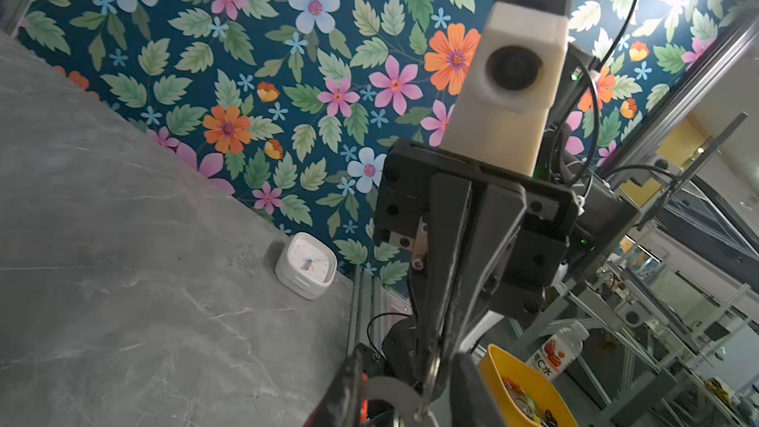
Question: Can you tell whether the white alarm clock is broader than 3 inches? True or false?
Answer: True

